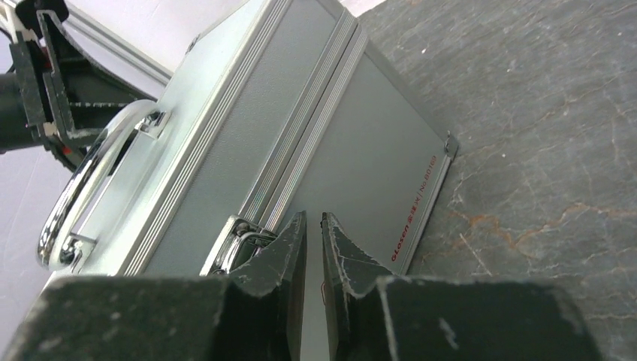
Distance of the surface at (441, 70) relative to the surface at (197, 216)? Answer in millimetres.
241
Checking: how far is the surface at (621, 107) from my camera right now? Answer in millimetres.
170
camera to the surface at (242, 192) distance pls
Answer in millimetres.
138
